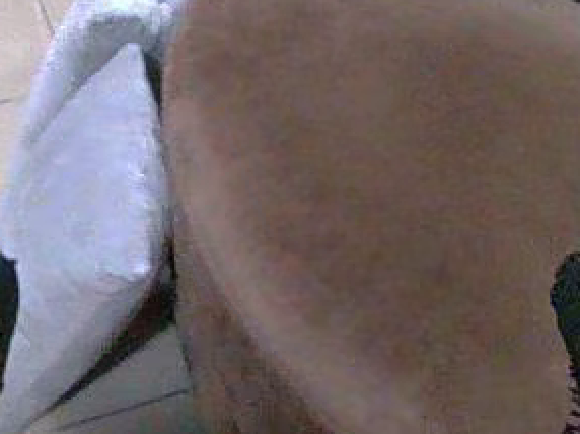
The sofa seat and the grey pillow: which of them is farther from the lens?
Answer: grey pillow
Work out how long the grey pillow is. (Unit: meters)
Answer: 0.323
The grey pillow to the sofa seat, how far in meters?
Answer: 0.310
